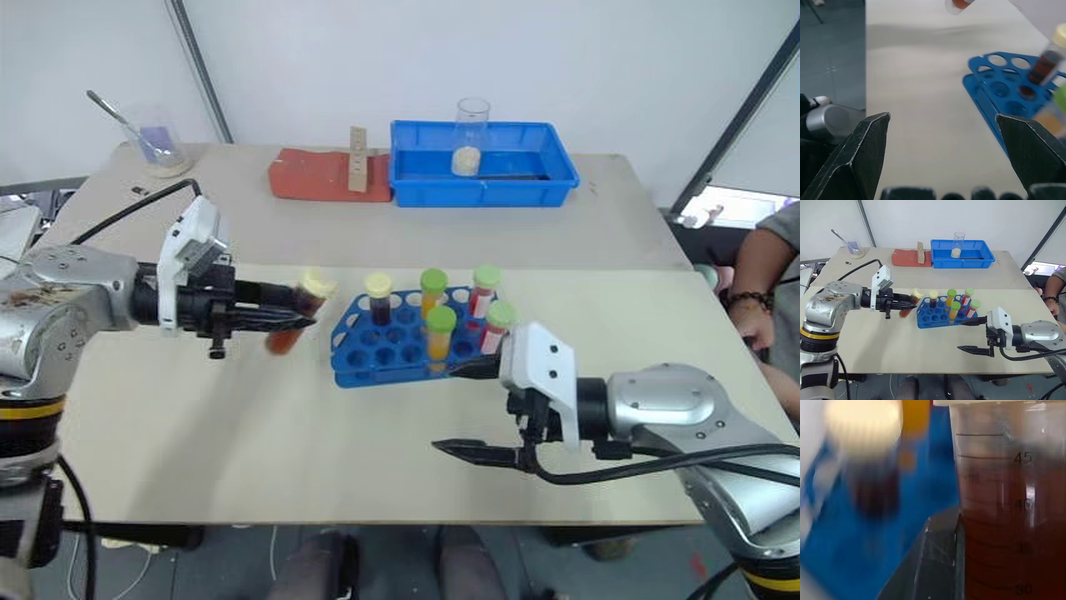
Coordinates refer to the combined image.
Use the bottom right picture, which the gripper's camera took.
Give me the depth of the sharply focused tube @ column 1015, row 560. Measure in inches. 3.1 inches
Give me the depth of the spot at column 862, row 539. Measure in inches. 8.9 inches
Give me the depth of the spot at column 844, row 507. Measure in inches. 9.3 inches
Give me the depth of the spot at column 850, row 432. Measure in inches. 6.9 inches
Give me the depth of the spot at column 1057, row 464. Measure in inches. 3.0 inches
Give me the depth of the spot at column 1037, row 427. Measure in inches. 2.9 inches
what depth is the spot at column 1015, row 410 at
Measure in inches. 2.8 inches
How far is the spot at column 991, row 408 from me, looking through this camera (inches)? 2.9 inches
